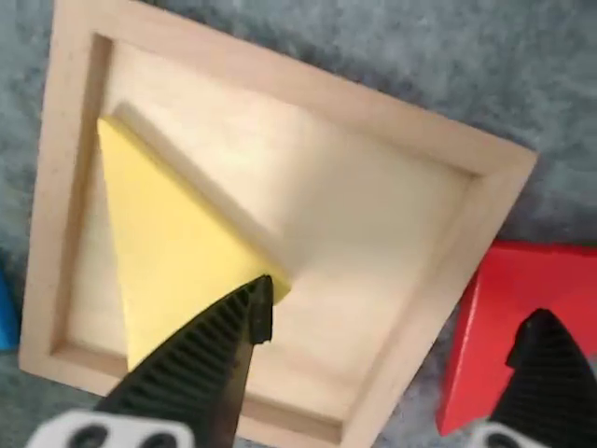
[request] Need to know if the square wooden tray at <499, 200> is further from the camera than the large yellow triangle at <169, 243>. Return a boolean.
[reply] False
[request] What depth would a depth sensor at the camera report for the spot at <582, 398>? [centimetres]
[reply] ~8.3 centimetres.
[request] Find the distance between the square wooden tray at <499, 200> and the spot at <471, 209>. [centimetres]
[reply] ~0.8 centimetres.
